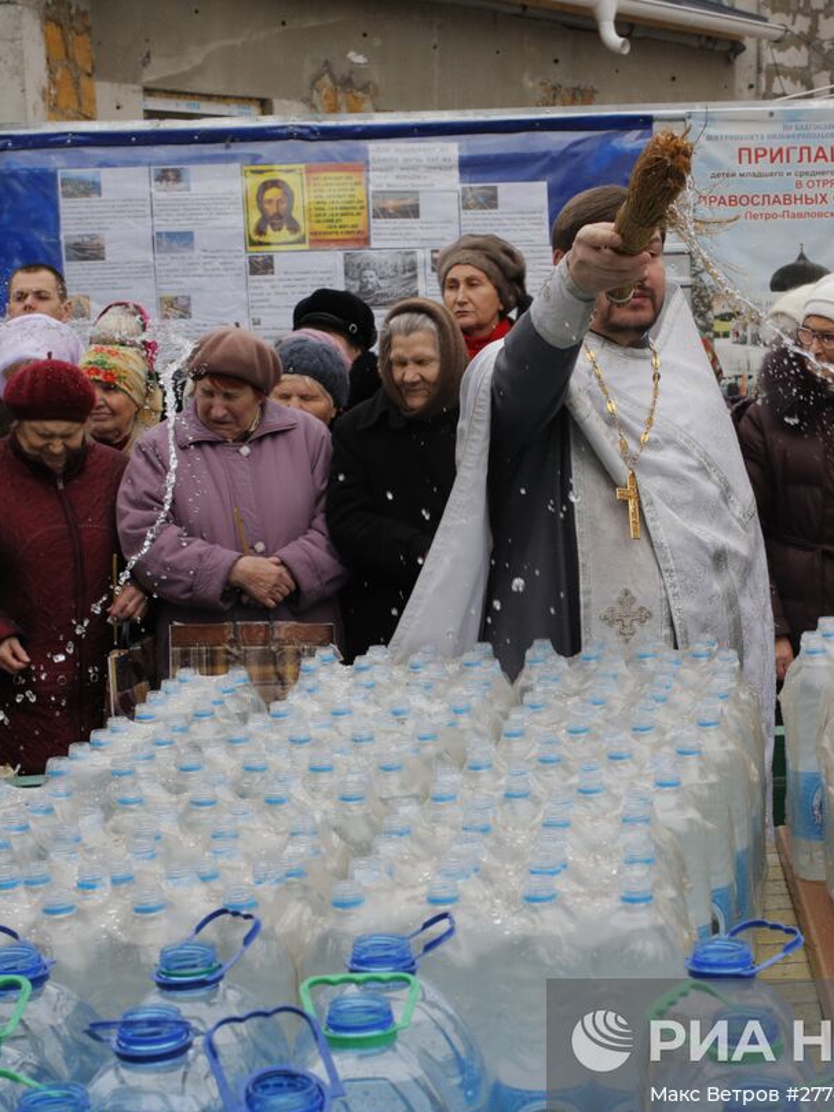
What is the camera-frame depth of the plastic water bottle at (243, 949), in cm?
209.4
